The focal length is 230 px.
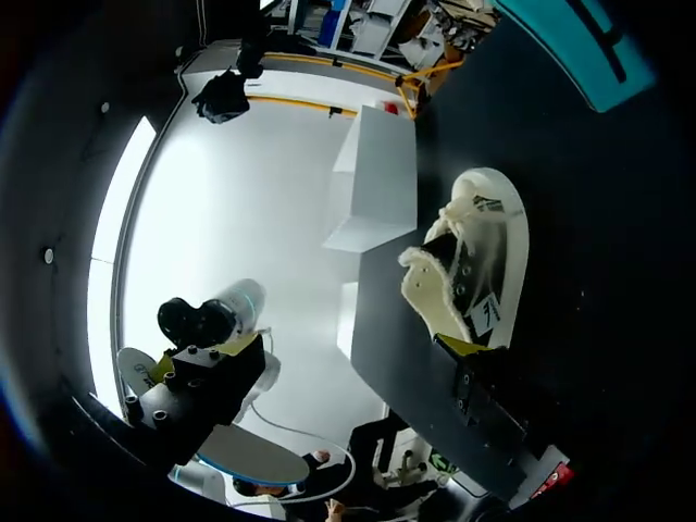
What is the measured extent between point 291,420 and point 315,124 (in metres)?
2.450

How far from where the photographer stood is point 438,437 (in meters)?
0.250

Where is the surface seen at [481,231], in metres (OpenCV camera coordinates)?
(0.126, -0.026, 0.192)

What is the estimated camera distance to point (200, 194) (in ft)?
4.862

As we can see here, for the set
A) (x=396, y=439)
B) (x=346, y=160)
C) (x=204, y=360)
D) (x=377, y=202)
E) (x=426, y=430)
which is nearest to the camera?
(x=204, y=360)

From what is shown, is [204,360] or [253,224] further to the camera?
[253,224]

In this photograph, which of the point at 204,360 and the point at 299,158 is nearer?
the point at 204,360

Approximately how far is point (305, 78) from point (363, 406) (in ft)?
9.448

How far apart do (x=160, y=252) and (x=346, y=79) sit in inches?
84.96

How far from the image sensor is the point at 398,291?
0.489 m

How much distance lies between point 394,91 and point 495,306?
7.295 feet

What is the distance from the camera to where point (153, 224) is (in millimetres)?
1368

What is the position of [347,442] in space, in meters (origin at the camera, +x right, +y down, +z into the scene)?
(-0.014, 1.595, 1.526)

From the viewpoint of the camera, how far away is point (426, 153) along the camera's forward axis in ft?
1.402

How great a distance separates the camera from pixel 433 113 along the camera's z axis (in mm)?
402

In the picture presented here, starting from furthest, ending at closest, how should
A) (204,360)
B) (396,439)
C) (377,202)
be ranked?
(396,439) > (377,202) > (204,360)

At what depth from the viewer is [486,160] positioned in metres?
0.258

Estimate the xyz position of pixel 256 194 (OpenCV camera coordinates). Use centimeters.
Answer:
(-69.7, -48.2, 158.0)

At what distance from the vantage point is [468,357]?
78mm

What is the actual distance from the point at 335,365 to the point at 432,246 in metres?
1.645

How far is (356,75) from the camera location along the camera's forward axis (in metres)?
1.627

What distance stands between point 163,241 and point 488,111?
2028 mm

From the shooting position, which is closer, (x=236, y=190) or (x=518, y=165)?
(x=518, y=165)
